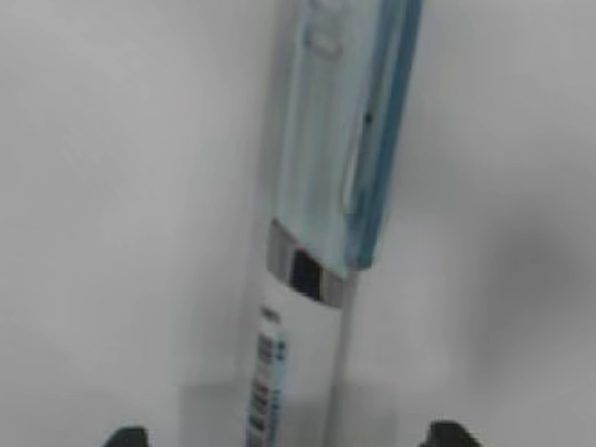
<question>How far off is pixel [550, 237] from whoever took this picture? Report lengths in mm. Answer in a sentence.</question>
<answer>The distance from the camera to pixel [550, 237] is 125 mm.</answer>
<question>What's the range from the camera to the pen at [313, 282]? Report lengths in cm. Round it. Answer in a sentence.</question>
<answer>In camera coordinates, the pen at [313, 282] has a depth of 12 cm.</answer>
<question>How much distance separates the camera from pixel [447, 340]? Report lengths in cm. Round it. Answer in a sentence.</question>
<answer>The camera sees pixel [447, 340] at a depth of 13 cm.</answer>
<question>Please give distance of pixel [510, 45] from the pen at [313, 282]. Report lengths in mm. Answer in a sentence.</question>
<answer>The 3D distance between pixel [510, 45] and the pen at [313, 282] comes to 41 mm.</answer>
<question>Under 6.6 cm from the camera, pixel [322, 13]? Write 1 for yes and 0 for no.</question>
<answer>0</answer>
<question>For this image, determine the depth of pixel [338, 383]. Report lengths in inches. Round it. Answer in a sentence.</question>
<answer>The estimated depth of pixel [338, 383] from the camera is 5 in.</answer>
